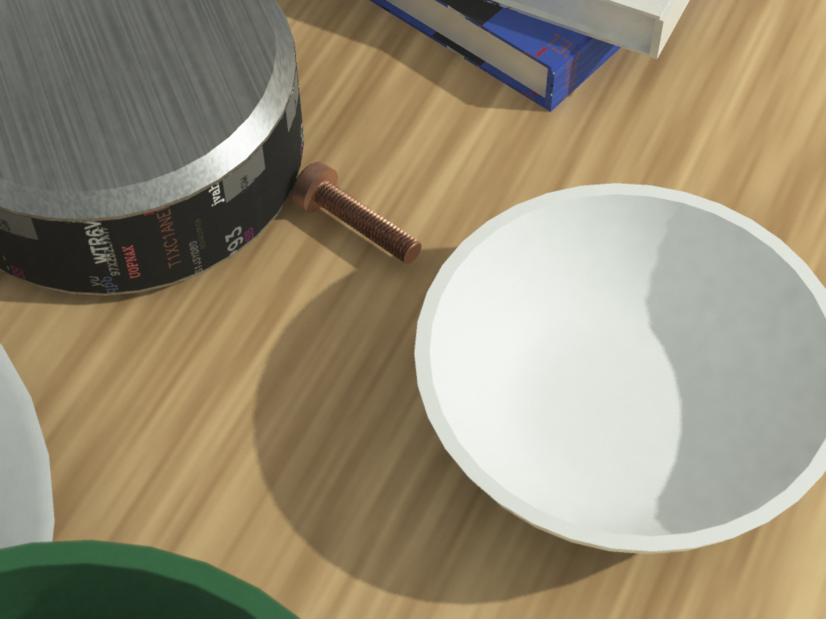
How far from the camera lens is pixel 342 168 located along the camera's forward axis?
35.6cm

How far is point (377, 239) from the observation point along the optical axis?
33.7 centimetres

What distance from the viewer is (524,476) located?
302 mm

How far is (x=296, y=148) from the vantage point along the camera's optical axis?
34.3 cm

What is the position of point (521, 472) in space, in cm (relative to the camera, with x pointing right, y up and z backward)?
(2.2, -3.3, -30.2)

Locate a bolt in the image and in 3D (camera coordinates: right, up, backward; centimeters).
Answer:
[350, 210], at (-1.4, 2.2, -33.9)

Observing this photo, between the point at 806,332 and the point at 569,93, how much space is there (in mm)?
95

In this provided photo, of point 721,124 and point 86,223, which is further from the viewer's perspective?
point 721,124

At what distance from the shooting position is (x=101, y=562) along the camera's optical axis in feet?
0.58

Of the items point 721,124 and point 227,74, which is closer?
point 227,74

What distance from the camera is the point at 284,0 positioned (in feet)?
1.27

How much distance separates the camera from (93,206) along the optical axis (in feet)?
1.01

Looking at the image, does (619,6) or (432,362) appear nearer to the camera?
(432,362)

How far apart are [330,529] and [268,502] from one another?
0.01 meters

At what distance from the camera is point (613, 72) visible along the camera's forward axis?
1.225 ft

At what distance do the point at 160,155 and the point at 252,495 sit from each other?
0.07m

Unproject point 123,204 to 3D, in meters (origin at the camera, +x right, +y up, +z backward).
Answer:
(-0.059, 0.021, -0.309)

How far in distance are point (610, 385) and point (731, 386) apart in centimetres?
2.5
